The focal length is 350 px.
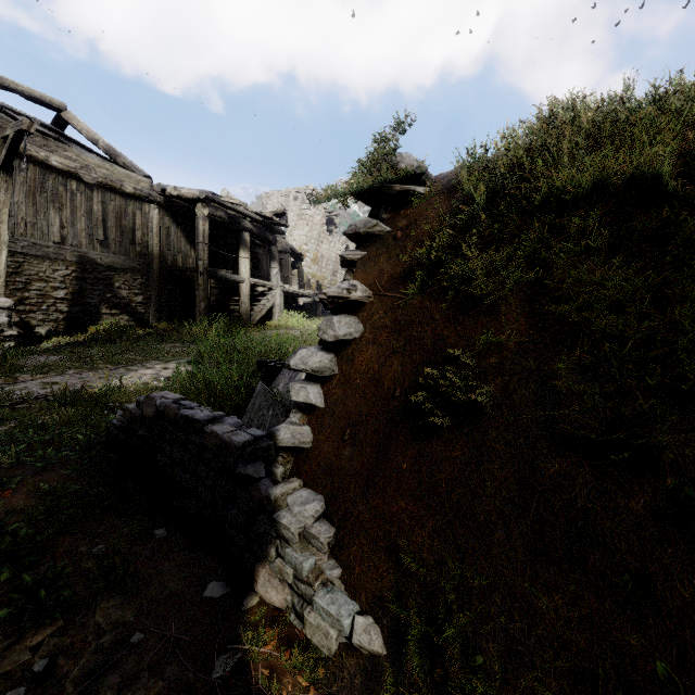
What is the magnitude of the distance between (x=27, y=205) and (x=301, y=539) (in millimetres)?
11893

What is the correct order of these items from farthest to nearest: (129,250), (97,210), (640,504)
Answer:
(129,250)
(97,210)
(640,504)

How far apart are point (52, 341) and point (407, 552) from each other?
34.5 feet

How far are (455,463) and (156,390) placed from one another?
5.13 metres

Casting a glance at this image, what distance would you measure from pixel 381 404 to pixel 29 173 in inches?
481

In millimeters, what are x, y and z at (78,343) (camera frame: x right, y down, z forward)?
(-7021, -99, 9078)

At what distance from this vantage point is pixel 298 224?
1143 inches

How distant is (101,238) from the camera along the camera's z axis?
427 inches

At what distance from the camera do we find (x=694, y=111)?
159 cm

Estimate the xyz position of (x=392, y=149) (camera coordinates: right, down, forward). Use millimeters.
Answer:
(307, -1351, 2369)

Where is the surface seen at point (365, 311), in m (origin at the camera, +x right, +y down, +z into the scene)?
(0.13, -0.26, 2.46)

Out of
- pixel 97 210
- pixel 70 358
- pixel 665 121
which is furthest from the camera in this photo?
pixel 97 210

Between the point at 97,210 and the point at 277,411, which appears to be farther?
the point at 97,210

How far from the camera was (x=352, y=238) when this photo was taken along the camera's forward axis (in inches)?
102

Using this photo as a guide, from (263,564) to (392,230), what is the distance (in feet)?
7.81

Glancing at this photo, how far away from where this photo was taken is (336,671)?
1.77 meters

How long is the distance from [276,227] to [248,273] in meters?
3.11

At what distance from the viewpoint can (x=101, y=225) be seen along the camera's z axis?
10.9m

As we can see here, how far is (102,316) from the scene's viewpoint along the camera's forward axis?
11.1 m

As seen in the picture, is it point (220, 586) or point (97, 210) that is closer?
point (220, 586)

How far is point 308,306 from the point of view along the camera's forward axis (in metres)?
23.7

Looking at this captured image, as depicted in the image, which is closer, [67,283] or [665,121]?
[665,121]

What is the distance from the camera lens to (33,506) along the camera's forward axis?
2773 mm
